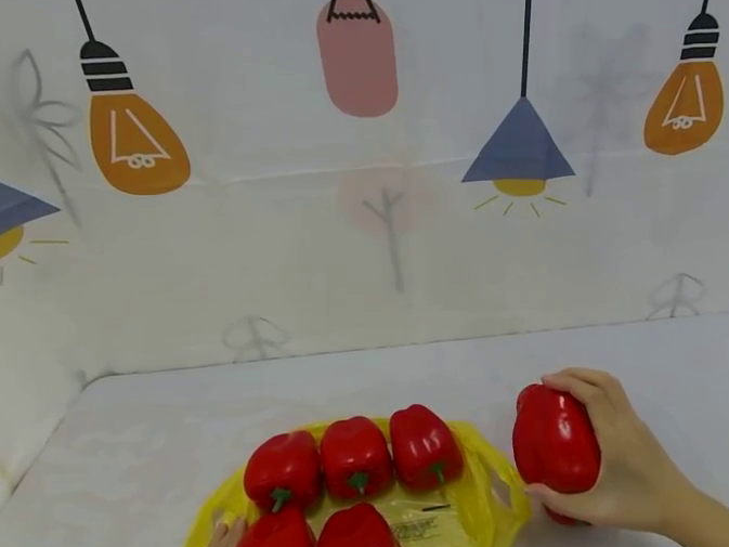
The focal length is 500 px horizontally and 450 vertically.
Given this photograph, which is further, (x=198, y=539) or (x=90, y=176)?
(x=90, y=176)

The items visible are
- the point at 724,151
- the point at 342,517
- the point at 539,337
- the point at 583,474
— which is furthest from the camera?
the point at 539,337

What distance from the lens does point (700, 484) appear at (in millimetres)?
486

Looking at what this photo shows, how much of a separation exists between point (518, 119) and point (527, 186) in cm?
9.3

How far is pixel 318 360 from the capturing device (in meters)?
0.76

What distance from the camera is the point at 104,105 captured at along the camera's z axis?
1.809 ft

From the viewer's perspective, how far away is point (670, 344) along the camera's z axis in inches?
25.77

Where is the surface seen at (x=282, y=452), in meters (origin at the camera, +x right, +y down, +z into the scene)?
(-0.081, 0.206, 0.546)

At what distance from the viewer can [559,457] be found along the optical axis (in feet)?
1.21

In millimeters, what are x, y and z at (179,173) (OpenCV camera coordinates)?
(-200, -124, 590)

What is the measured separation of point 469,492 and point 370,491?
0.10m

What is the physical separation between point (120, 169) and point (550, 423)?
528 millimetres

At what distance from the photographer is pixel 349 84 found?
520 millimetres

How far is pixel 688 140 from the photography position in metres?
0.54

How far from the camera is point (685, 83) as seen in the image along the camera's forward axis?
508mm

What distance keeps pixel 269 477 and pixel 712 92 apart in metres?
0.67

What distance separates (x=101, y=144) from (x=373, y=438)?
17.81 inches

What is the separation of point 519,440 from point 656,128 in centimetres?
43.1

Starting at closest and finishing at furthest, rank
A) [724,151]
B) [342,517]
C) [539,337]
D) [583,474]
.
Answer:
[583,474] → [342,517] → [724,151] → [539,337]

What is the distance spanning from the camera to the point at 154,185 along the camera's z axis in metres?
0.60

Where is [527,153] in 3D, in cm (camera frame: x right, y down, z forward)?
(19.0, -15.6, 55.0)

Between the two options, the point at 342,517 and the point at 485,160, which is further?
the point at 485,160

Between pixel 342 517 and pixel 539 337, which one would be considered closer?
pixel 342 517
